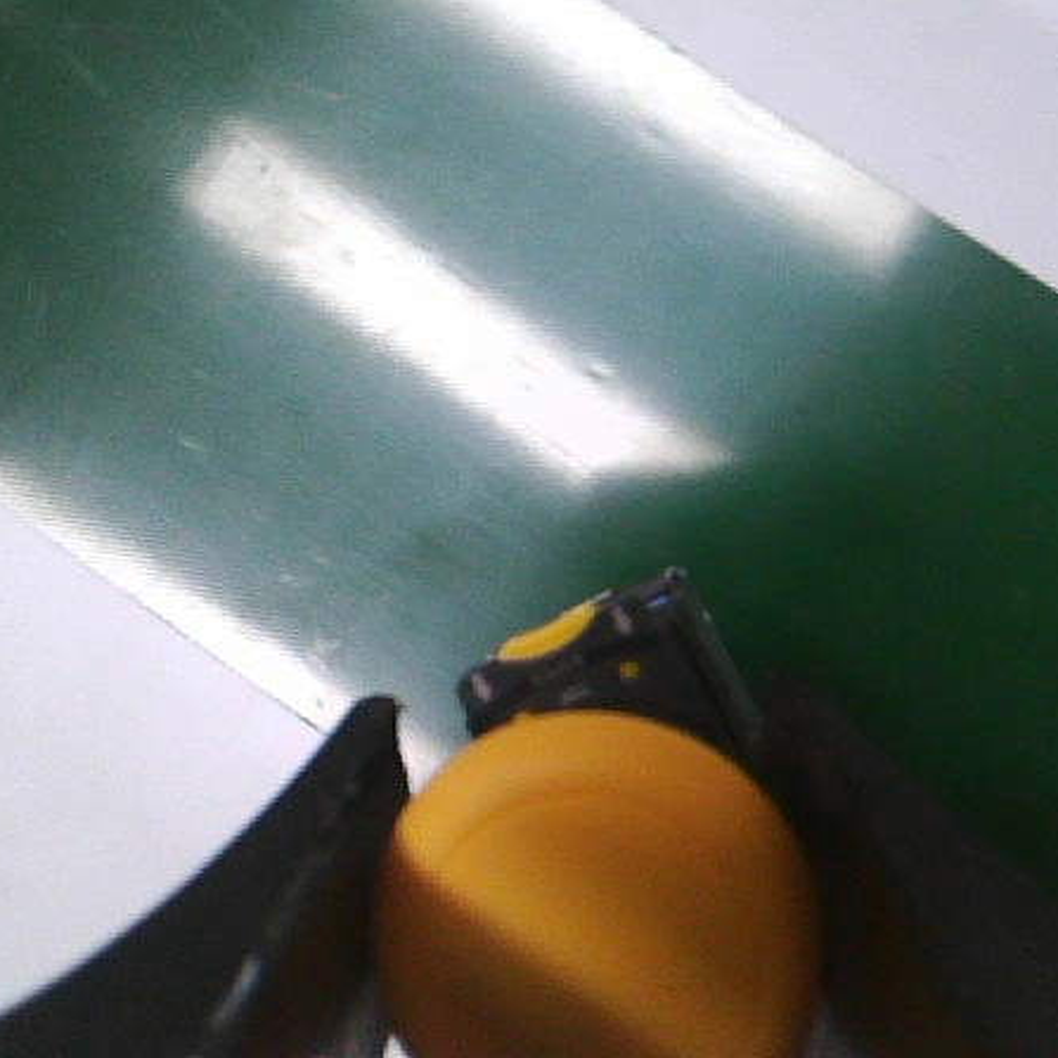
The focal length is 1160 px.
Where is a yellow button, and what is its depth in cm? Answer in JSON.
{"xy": [595, 893], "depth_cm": 8.7}
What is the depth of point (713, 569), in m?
0.188
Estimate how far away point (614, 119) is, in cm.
19.0
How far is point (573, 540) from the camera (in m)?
0.189
